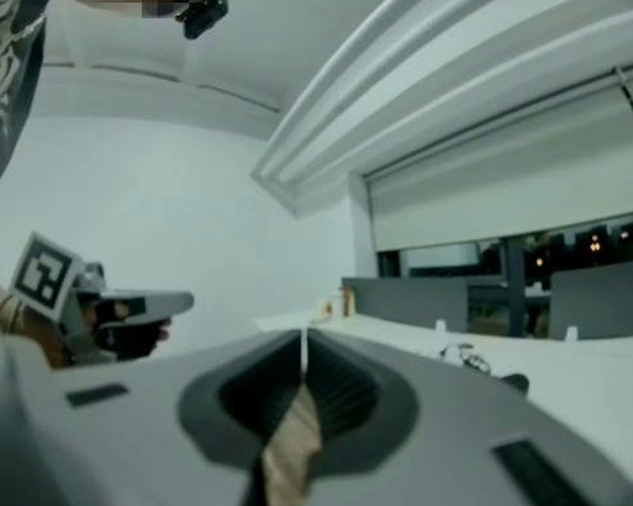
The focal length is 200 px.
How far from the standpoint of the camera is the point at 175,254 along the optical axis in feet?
4.590

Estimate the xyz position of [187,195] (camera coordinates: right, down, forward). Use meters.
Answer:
(-1.127, -0.493, 1.475)

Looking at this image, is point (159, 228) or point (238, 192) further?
point (238, 192)

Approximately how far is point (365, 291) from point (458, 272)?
1.958 feet

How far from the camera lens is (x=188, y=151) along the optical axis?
4.893 feet

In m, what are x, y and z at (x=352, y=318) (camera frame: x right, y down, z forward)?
(0.225, 0.407, 1.202)

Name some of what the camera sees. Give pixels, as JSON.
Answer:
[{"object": "hair dryer", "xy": [515, 383]}]

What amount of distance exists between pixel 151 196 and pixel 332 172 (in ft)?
5.143

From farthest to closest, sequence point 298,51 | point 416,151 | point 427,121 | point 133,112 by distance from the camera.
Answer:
point 298,51 → point 133,112 → point 416,151 → point 427,121

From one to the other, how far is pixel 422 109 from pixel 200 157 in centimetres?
183.5

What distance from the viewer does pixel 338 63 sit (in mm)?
694

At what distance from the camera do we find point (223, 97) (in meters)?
1.802

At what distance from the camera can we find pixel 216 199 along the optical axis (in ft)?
5.327

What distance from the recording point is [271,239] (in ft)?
6.239

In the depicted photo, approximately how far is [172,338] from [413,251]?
1.990 meters

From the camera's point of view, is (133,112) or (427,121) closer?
(427,121)

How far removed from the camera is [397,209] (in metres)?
1.334

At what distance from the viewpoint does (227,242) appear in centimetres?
166.1
